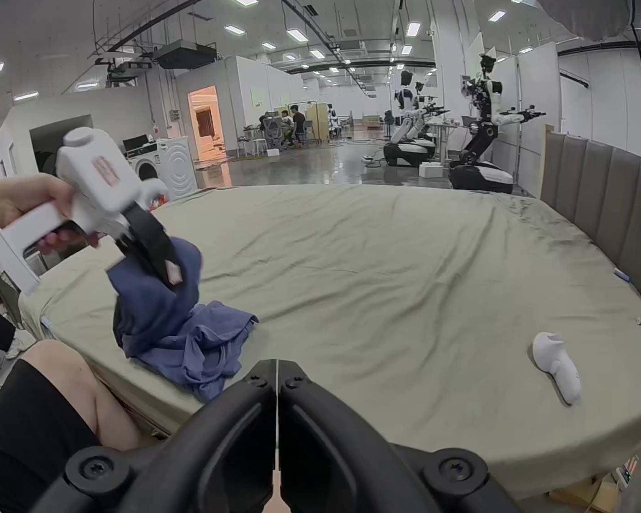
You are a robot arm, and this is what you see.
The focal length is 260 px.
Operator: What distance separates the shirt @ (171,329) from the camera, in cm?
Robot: 34.1cm
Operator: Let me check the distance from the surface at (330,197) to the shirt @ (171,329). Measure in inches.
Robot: 32.6in
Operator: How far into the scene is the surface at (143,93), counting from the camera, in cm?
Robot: 570.7cm
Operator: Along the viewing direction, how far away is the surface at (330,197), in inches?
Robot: 41.0in
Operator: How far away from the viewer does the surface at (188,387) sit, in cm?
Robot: 29.7cm
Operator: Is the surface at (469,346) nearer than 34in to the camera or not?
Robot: yes
